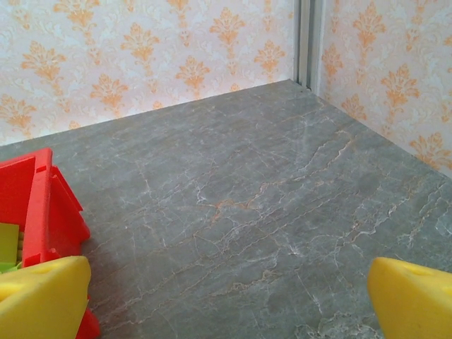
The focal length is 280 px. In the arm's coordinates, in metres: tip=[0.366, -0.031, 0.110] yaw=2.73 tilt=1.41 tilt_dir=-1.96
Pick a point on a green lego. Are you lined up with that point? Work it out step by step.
Green lego: pixel (7, 247)
Spot straight below the gripper: below the picture
Gap right in the picture: about -0.172 m
Gap up in the picture: about 0.074 m
Picture right, in the arm's axes = (cos(yaw), sin(yaw)) = (cos(2.73), sin(2.73)) = (-0.916, 0.400)
Picture up, in the arm's axes = (-sin(yaw), cos(yaw)) = (-0.400, -0.916)
Move = gap right * picture right + gap up * picture up = -0.172 * (-0.916, 0.400) + 0.074 * (-0.400, -0.916) = (0.128, -0.137) m
Target = tip + move = (0.366, -0.031) + (0.128, -0.137) = (0.494, -0.168) m
Distance to move = sqrt(0.128^2 + (-0.137)^2) = 0.187 m
Lined up (within 0.02 m)? 0.187 >= 0.02, so no
